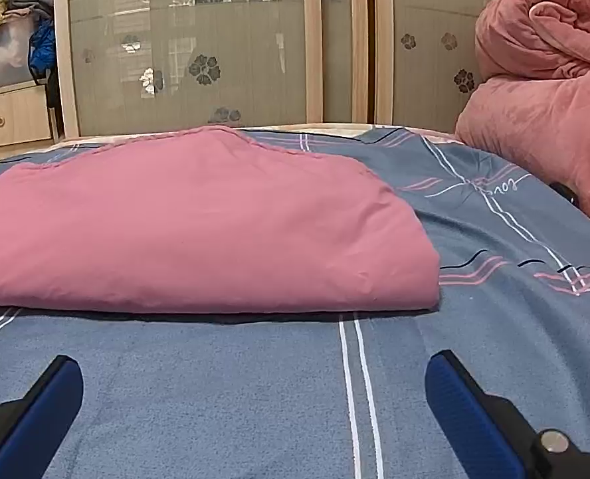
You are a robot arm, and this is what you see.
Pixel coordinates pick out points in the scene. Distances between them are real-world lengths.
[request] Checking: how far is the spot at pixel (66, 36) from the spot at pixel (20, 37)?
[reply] 0.238 metres
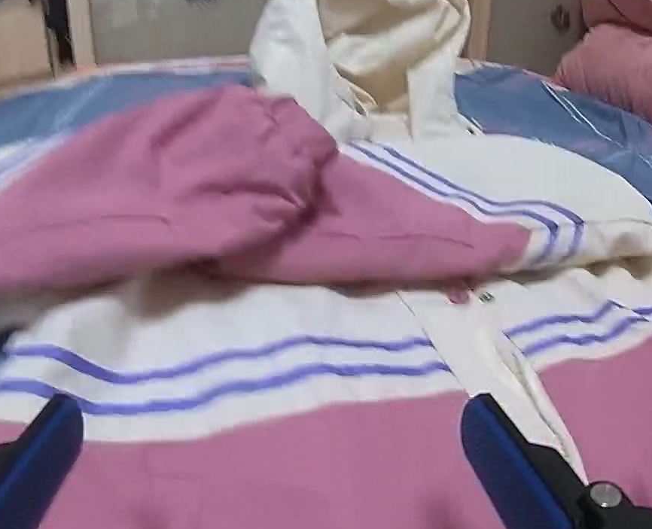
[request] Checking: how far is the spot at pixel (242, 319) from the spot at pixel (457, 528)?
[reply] 0.149 metres
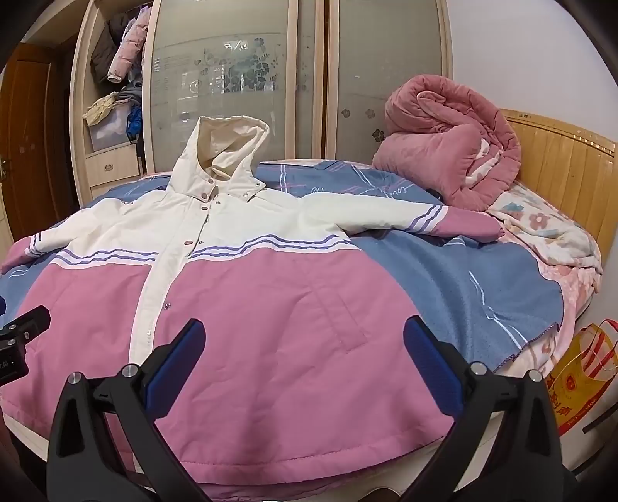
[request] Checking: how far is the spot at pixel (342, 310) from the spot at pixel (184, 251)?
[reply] 0.252 metres
